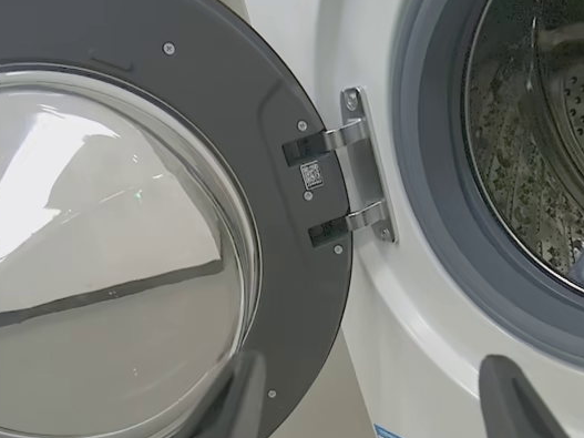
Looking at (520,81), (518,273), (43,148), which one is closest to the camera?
(43,148)

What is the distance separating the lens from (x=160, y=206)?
403 millimetres

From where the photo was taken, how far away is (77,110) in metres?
0.379

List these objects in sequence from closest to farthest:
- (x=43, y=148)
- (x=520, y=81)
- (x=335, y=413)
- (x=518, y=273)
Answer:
1. (x=43, y=148)
2. (x=518, y=273)
3. (x=520, y=81)
4. (x=335, y=413)

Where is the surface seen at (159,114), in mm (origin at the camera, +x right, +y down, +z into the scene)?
(-89, -70, 398)

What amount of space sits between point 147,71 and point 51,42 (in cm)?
5.9

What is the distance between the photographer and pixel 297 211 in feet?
1.464

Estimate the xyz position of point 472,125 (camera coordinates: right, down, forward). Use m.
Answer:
(0.151, -0.077, 0.451)

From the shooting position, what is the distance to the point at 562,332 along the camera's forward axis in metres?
0.380

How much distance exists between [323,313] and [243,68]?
209 millimetres

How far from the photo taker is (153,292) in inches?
16.46

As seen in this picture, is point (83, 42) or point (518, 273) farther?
point (518, 273)

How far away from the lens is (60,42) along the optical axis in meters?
0.379

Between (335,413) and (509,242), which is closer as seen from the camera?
(509,242)

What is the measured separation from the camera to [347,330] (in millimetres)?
577

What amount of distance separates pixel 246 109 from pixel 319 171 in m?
0.075

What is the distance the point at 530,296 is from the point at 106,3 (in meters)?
0.369

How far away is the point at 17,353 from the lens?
1.317ft

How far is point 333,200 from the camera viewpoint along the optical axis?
45.6cm

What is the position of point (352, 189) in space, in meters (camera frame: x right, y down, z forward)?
(0.054, -0.025, 0.471)

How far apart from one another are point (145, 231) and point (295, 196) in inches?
4.58

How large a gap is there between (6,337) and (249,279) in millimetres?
175

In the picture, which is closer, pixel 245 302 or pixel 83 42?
pixel 83 42
